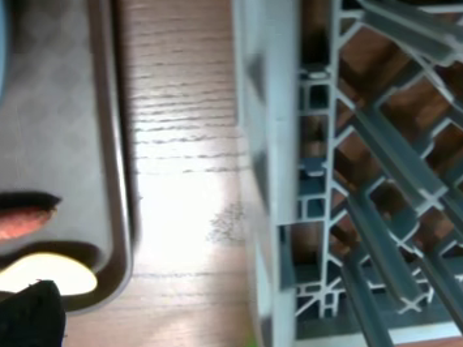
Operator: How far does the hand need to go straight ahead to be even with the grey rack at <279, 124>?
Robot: 4 cm.
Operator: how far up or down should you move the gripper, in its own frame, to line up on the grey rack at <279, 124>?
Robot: Up 3 cm.
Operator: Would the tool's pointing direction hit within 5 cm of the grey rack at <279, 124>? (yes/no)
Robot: Yes.
